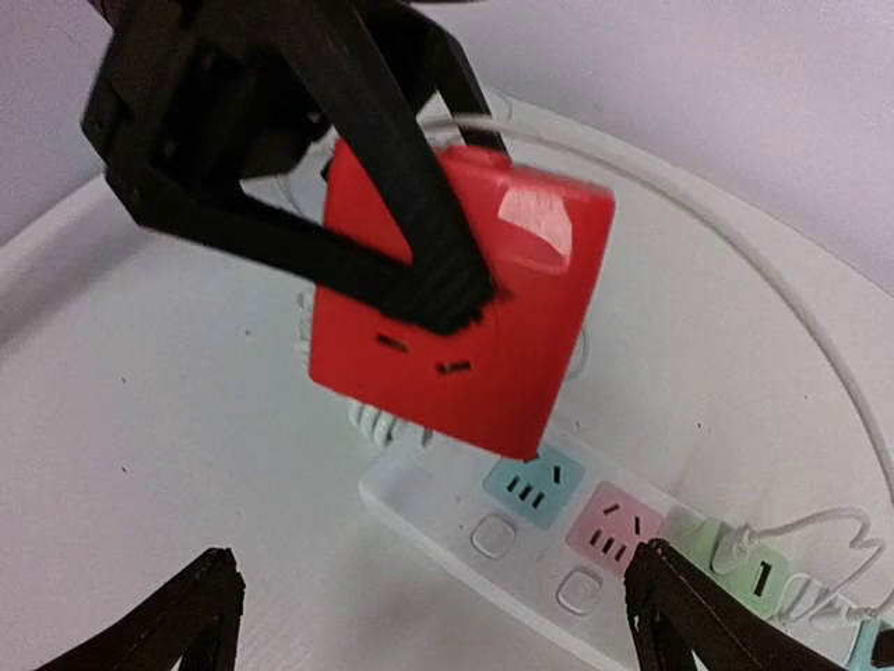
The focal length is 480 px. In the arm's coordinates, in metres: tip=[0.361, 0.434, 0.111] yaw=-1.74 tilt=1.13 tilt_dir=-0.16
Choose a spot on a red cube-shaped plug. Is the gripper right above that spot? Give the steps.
Red cube-shaped plug: at (475, 322)
Going straight down, the gripper lands at: (439, 620)
Offset right in the picture ≈ 0.010 m
Offset up in the picture ≈ 0.043 m
Picture right, in the arm's axes = (cos(yaw), sin(yaw)) = (cos(-1.74), sin(-1.74)) = (-0.168, -0.986)
Picture up, in the arm's axes = (-sin(yaw), cos(yaw)) = (0.986, -0.168)
Move = offset right × picture right + offset up × picture up = 0.010 × (-0.168, -0.986) + 0.043 × (0.986, -0.168) = (0.041, -0.017) m
Target = tip + move = (0.361, 0.434) + (0.041, -0.017) = (0.402, 0.417) m
Length of the move = √(0.041² + (-0.017)²) = 0.044 m
Lined up (within 0.02 m)? 0.044 ≥ 0.02, so no
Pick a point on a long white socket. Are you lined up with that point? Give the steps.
Long white socket: at (461, 510)
Going straight down, the gripper lands at: (439, 620)
Offset right in the picture ≈ 0.010 m
Offset up in the picture ≈ 0.043 m
Picture right, in the arm's axes = (cos(yaw), sin(yaw)) = (cos(-1.74), sin(-1.74)) = (-0.168, -0.986)
Picture up, in the arm's axes = (-sin(yaw), cos(yaw)) = (0.986, -0.168)
Move = offset right × picture right + offset up × picture up = 0.010 × (-0.168, -0.986) + 0.043 × (0.986, -0.168) = (0.041, -0.017) m
Target = tip + move = (0.361, 0.434) + (0.041, -0.017) = (0.402, 0.417) m
Length of the move = √(0.041² + (-0.017)²) = 0.044 m
Lined up (within 0.02 m)? 0.044 ≥ 0.02, so no
